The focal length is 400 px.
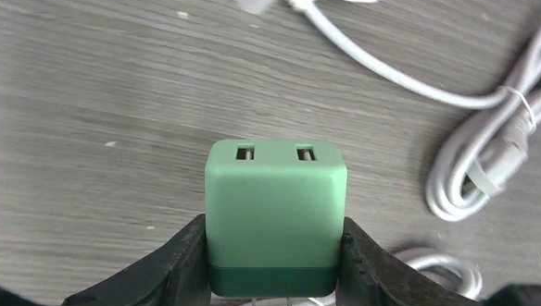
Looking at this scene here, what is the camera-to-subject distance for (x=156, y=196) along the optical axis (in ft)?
0.660

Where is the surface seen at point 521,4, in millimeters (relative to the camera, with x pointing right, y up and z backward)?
(172, 102, -276)

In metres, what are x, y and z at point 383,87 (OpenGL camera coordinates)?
(0.068, 0.039, -0.242)

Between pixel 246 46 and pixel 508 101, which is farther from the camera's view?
pixel 508 101

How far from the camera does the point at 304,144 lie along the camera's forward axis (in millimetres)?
128

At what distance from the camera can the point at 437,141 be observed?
0.256m

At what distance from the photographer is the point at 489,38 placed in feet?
0.879

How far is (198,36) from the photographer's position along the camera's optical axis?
0.206 m

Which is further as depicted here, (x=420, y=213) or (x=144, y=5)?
(x=420, y=213)

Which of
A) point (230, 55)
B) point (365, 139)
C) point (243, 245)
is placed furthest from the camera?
point (365, 139)

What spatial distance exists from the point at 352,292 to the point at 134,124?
13.9 centimetres

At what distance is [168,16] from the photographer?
20.1 centimetres

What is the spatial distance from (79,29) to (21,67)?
3.0cm

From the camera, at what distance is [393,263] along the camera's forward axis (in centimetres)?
9.7

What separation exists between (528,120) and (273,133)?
0.552ft

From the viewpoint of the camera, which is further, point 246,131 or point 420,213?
point 420,213

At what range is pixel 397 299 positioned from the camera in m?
0.072

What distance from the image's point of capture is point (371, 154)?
24.0 cm

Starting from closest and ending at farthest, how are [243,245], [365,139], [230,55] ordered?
1. [243,245]
2. [230,55]
3. [365,139]

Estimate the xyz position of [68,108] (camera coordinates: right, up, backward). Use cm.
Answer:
(-9.4, 2.0, -18.8)

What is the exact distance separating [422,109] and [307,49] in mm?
85

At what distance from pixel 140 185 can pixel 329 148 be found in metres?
0.111

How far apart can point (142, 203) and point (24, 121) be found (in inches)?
2.50
